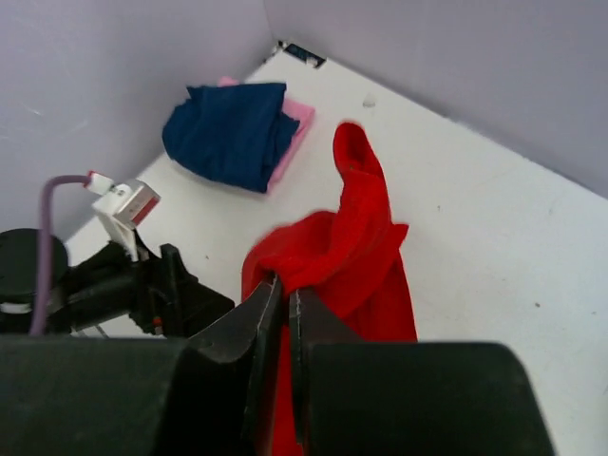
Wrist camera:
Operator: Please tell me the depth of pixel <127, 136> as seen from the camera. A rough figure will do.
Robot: Roughly 73 cm from the viewpoint.
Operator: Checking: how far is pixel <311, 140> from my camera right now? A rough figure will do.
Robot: 73 cm, roughly.
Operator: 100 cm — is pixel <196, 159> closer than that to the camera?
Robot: yes
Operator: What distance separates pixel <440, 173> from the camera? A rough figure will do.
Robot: The depth is 66 cm.
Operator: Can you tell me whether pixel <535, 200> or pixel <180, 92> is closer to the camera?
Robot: Pretty sure it's pixel <535, 200>.
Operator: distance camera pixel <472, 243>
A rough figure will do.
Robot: About 59 cm from the camera.
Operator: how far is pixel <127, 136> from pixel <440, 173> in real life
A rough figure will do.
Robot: The distance is about 60 cm.
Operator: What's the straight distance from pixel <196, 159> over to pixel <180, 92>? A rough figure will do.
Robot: It comes to 20 cm.
